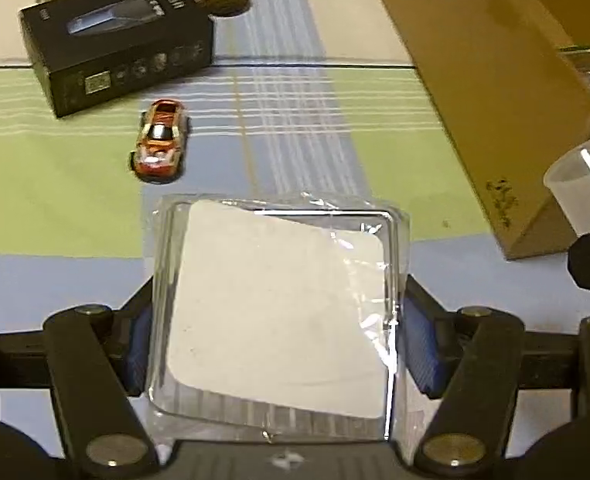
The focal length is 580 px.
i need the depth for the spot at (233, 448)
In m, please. Maybe 0.066 m.
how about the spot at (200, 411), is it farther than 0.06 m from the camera Yes.
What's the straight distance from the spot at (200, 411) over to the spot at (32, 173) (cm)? Somewhere around 27.4 cm.
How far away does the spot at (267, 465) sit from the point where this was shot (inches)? Close to 2.5 in.
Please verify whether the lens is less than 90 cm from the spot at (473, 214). Yes.
